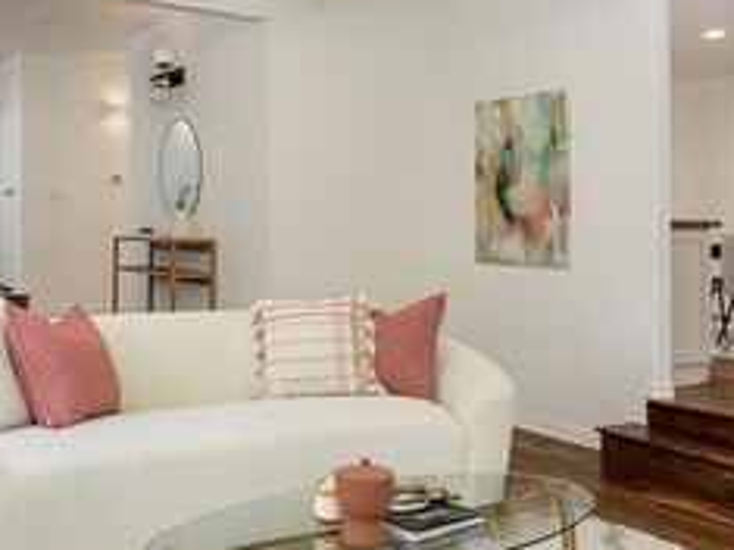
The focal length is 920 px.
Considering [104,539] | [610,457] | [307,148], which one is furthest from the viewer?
[307,148]

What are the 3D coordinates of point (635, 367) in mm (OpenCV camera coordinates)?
(1327, 447, 4752)

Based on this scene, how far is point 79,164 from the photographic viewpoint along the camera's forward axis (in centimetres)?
885

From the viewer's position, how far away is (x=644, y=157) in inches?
183

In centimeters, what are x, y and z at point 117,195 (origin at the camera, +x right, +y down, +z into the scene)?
(-258, -83, 916)

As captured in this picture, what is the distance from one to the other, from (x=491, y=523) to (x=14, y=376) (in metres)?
1.63

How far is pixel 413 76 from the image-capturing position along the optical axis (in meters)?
6.01

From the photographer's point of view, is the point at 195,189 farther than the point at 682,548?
Yes

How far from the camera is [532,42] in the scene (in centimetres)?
525

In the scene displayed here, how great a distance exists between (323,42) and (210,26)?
89 cm

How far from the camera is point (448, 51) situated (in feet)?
19.3

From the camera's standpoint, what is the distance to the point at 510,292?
5487 millimetres

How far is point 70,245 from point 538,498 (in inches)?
284

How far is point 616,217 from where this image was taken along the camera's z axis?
480 cm

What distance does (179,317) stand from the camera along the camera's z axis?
3674 millimetres

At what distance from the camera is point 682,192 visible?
935cm

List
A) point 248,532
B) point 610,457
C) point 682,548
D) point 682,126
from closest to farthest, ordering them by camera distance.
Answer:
point 248,532 → point 682,548 → point 610,457 → point 682,126

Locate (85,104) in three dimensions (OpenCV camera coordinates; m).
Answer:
(-2.83, -1.71, 8.86)

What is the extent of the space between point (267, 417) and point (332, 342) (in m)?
0.53

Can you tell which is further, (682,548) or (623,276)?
(623,276)

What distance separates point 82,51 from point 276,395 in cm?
610

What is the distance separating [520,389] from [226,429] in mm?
2837
